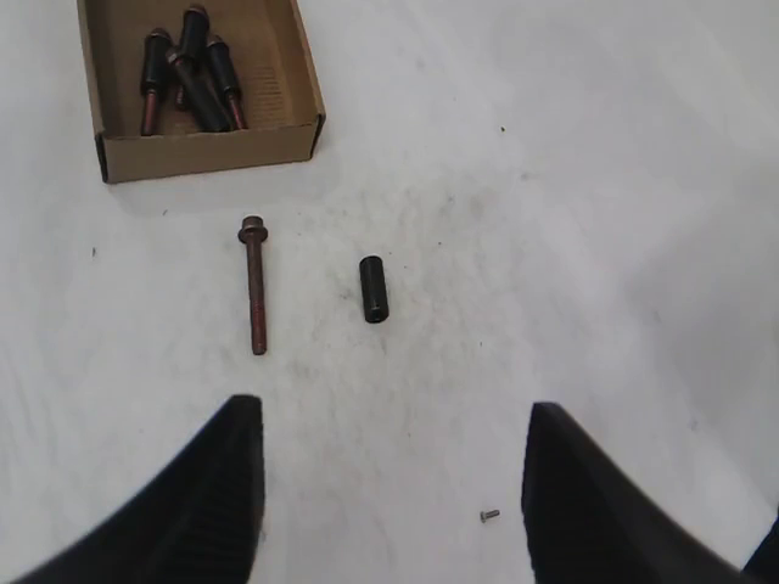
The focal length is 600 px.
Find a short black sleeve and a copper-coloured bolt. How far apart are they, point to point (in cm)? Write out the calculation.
Short black sleeve: at (375, 290), depth: about 34.5 cm
Copper-coloured bolt: at (255, 286), depth: about 32.6 cm
Offset in the image plane: about 6.5 cm
Depth offset = 34.5 - 32.6 = 1.9 cm
Distance = sqrt(offset in the image plane^2 + depth offset^2) = sqrt(6.5^2 + 1.9^2) = 6.8 cm
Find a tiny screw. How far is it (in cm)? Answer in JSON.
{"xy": [491, 515], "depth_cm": 33.6}
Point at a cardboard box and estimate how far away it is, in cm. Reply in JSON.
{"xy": [205, 149], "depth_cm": 34.5}
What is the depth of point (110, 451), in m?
0.298
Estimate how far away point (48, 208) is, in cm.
33.6
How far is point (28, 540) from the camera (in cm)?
27.3
